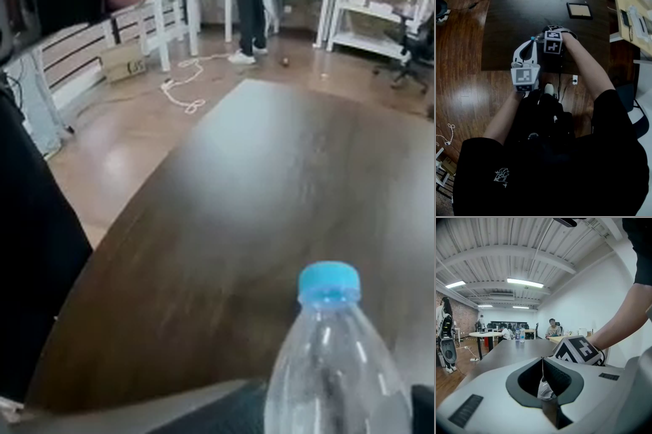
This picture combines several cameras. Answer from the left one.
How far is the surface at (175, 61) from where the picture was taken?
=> 9.9 ft
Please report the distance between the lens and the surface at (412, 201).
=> 0.6 ft
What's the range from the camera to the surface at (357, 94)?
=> 7.0 ft
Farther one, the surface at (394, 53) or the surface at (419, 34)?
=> the surface at (394, 53)
